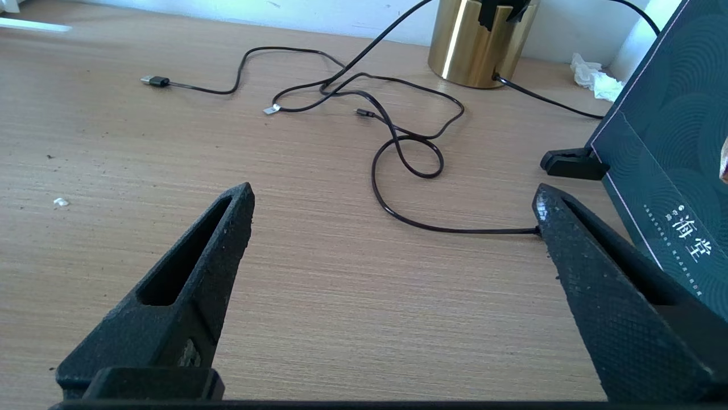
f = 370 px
In the comparison between the spot at x=277, y=271 and the spot at x=510, y=162, the closer to the camera is the spot at x=277, y=271.
The estimated depth of the spot at x=652, y=117 from the camera is thirty-four centimetres.
The distance between the lens and the spot at x=131, y=160 is thirty-six centimetres.
The estimated depth of the spot at x=309, y=294 from the camera is twenty-eight centimetres.
